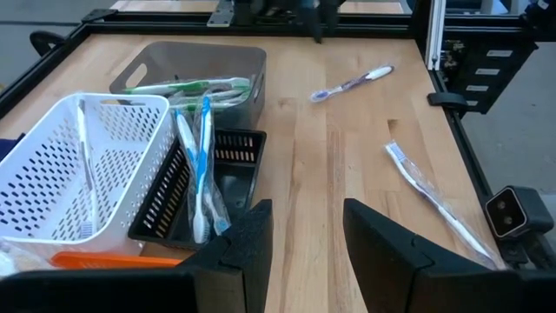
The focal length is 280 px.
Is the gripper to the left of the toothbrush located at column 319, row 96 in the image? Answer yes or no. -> yes
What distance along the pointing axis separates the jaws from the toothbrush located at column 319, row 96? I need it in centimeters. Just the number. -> 38.0
